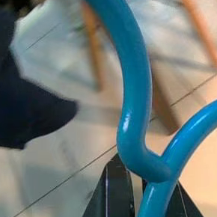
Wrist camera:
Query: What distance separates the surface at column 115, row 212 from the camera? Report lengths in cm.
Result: 7.4
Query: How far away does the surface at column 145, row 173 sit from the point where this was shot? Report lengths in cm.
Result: 6.7
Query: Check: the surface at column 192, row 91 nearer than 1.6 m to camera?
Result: Yes
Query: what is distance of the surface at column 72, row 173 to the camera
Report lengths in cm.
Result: 93.1
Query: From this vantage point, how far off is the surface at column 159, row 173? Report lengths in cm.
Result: 6.8
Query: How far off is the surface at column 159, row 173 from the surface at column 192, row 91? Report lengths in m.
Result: 0.834
